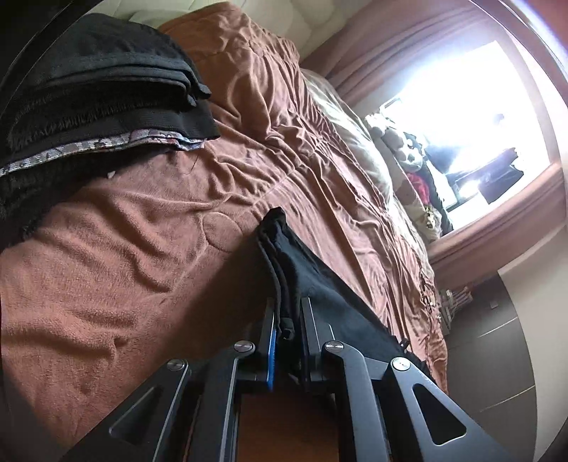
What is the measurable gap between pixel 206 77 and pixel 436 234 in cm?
193.0

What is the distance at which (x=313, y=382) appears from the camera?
0.212 feet

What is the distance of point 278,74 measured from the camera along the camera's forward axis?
41.1cm

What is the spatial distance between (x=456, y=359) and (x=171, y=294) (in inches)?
84.89

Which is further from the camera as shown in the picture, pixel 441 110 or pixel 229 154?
pixel 441 110

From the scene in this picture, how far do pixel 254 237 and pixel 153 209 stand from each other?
5.28 inches

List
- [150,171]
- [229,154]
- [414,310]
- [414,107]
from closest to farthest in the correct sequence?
1. [150,171]
2. [229,154]
3. [414,310]
4. [414,107]

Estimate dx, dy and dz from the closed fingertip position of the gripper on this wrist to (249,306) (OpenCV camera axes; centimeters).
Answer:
(-3.8, 3.0, 9.3)

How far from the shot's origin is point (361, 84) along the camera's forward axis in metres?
1.075

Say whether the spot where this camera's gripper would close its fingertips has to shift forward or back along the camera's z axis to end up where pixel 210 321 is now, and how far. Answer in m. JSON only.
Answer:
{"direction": "forward", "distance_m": 0.053}

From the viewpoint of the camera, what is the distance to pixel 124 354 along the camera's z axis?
0.111 meters

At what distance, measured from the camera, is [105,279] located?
127 millimetres

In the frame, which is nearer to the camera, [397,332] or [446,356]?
[397,332]

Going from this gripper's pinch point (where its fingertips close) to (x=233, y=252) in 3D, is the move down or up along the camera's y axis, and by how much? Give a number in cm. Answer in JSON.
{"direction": "up", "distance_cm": 2.7}

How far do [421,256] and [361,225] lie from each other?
0.898 metres

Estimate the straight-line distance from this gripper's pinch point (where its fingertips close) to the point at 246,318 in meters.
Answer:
0.099

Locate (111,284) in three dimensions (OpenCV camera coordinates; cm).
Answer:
(-13.8, 3.0, 13.0)

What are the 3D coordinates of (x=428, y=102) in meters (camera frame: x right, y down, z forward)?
(1.415, -1.415, 1.451)

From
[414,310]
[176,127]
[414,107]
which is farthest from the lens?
[414,107]

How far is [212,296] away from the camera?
7.81 inches

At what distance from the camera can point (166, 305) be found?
0.160 m

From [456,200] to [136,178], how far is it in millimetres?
2917

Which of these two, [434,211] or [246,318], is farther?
[434,211]

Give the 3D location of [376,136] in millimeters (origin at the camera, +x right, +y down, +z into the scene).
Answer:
(644, -771, 1301)

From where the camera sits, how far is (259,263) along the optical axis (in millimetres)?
264

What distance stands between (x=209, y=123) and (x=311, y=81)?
0.896m

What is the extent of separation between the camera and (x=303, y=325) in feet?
0.322
